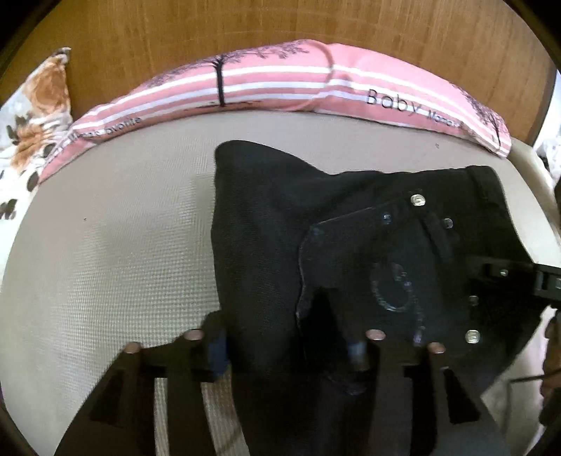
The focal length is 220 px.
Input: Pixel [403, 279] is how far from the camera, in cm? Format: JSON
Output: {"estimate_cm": 11.5}
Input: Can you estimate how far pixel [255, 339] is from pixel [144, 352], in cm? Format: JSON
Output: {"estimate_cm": 4.7}
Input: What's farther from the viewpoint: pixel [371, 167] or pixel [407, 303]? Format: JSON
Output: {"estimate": "pixel [371, 167]"}
